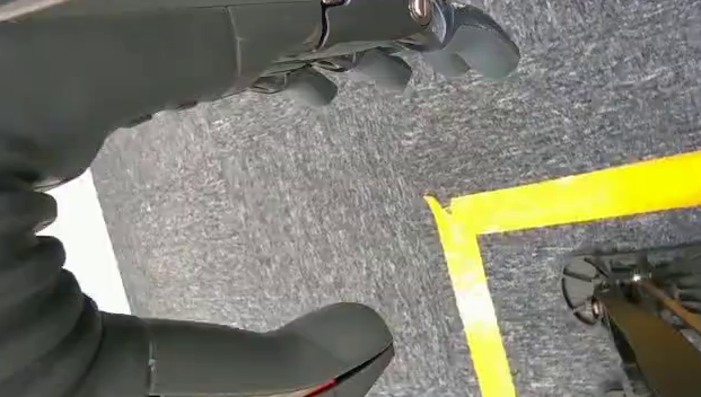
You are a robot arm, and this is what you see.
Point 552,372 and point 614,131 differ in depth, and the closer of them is point 614,131.
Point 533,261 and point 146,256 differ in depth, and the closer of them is point 533,261.
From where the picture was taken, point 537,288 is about 0.684 m away.
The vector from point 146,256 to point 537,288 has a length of 1.145 m.
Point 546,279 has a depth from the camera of 0.671 m.
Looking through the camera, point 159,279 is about 1.428 m away.
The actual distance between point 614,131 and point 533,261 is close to 0.215 m.
